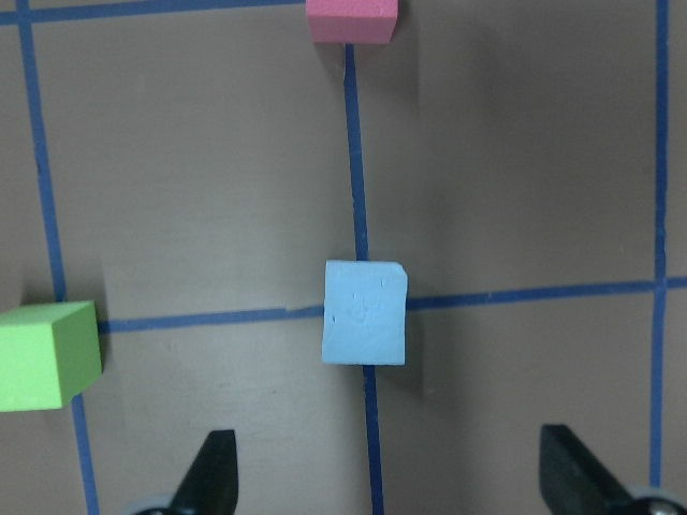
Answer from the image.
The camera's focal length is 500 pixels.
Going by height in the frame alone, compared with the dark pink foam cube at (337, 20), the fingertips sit lower.
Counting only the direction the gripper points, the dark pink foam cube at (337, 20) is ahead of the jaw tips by 18.2 centimeters.
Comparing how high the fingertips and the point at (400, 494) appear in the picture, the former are higher.
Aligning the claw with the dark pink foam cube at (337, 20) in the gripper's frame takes 1.9 centimeters left and 19.2 centimeters up.
